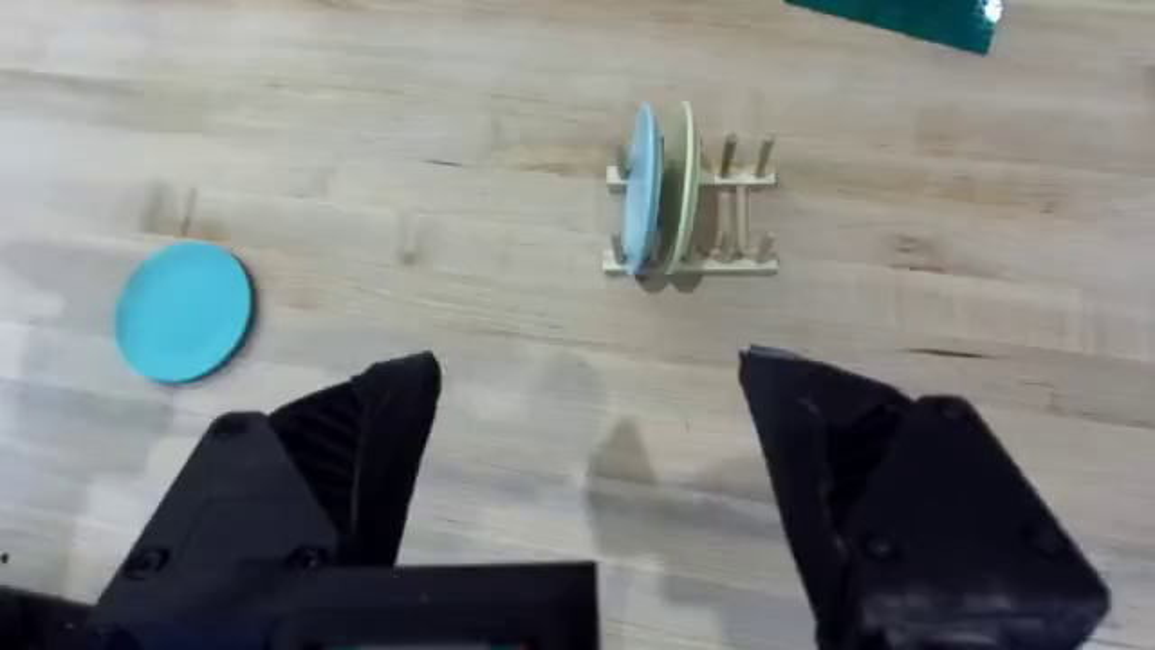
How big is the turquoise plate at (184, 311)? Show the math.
True span ≈ 11.9 cm
Opposite edges: (185, 241), (185, 383)
Span in pixels = 383 − 241 = 142 px
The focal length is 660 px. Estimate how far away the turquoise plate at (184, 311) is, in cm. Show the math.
Distance from the camera = focal length × true span ÷ span in pixels = 660 × 11.9 ÷ 142 = 55.3 cm
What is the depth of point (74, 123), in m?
0.590
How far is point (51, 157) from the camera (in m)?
0.584
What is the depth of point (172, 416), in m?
0.516
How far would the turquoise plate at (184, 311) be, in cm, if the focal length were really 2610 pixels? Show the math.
Distance from the camera = focal length × true span ÷ span in pixels = 2610 × 11.9 ÷ 142 = 218.7 cm
